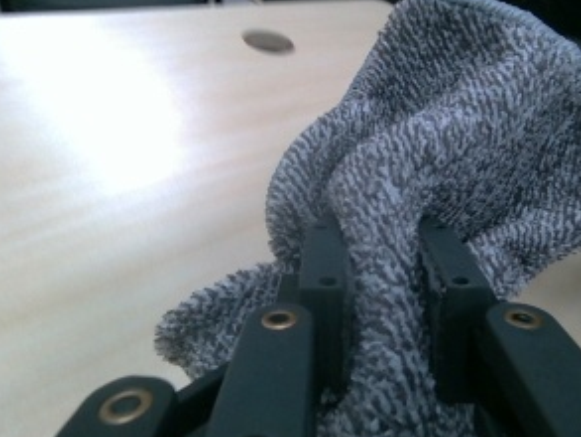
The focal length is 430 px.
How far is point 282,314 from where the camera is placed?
73 millimetres

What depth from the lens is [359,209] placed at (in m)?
0.093

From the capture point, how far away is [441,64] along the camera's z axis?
117 mm

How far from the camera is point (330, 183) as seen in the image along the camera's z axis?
0.104 m

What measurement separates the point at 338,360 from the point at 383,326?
0.011 metres

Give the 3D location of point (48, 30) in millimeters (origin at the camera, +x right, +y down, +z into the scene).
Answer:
(-186, -145, 355)

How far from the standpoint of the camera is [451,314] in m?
0.073

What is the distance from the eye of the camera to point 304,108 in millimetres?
343

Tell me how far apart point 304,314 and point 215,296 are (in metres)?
0.046

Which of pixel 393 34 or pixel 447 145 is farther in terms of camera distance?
pixel 393 34

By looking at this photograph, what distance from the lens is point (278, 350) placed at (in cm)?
6.4

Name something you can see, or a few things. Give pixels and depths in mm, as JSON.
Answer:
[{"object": "cloth", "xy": [490, 136], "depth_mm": 96}, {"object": "disc", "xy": [268, 42], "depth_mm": 415}]

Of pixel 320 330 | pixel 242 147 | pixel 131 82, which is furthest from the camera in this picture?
pixel 131 82

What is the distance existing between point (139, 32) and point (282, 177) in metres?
0.333

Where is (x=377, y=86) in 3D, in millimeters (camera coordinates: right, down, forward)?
(26, -39, 124)

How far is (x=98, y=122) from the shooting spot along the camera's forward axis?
11.20 inches

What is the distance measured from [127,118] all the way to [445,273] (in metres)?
0.264

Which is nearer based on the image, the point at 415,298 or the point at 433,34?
the point at 415,298
